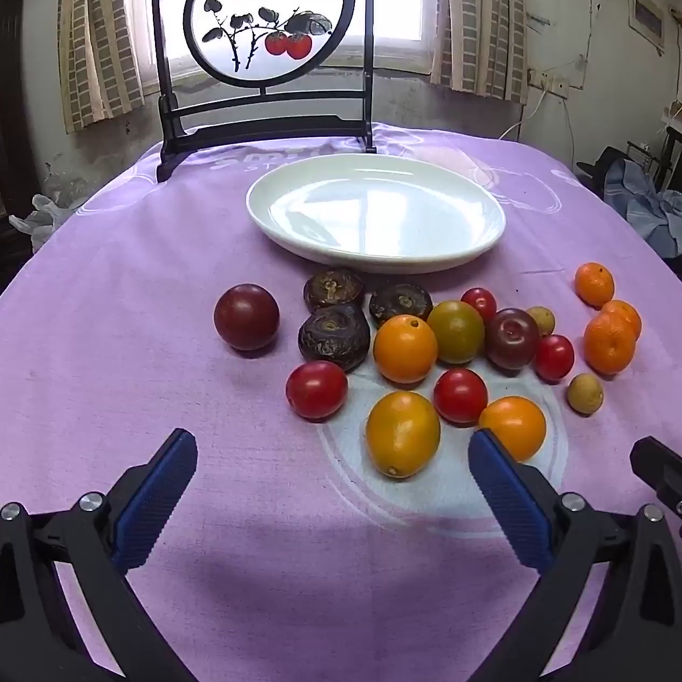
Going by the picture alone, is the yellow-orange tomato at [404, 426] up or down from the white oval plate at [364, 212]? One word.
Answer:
Down.
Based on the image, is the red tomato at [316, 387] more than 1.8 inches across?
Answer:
No.
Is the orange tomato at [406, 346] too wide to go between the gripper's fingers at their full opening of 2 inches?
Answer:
No.
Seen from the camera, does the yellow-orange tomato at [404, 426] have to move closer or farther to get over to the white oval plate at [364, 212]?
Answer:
Farther.
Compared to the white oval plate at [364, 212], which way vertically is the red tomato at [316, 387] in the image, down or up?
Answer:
Down.
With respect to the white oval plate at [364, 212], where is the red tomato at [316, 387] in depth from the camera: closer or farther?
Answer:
Closer.
